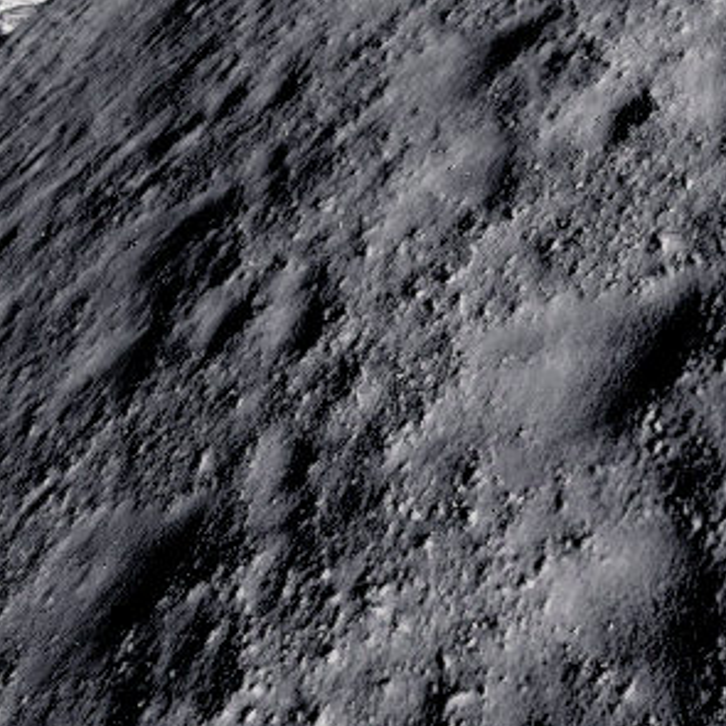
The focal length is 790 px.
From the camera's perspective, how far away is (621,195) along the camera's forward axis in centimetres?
596

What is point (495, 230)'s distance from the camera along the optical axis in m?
6.48

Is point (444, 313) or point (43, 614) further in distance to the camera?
point (43, 614)

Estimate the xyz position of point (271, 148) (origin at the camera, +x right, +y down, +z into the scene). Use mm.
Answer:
(-1051, -2557, 9105)

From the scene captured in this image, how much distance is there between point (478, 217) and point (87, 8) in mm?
12997

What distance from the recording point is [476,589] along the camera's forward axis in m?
4.96

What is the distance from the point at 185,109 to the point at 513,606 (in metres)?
8.64

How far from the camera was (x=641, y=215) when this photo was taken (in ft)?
18.9

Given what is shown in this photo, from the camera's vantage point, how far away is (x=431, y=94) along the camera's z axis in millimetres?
8011

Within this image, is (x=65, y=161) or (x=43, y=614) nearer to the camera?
(x=43, y=614)

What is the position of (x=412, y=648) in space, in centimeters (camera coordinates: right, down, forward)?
(32, 169, 499)

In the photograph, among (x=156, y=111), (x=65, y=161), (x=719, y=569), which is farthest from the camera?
(x=65, y=161)

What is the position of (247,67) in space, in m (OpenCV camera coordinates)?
(-1.59, -4.14, 10.63)

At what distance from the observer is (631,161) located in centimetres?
609

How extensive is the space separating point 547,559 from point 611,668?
0.69 metres

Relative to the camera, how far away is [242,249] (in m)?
8.29

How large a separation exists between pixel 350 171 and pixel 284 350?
7.14 feet

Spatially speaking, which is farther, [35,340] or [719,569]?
[35,340]

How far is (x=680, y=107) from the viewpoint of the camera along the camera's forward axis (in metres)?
6.12

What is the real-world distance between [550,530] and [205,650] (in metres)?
2.59

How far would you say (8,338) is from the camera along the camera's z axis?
999 centimetres

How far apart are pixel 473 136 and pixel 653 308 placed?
112 inches

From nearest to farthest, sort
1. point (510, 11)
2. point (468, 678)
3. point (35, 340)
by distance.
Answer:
point (468, 678) → point (510, 11) → point (35, 340)
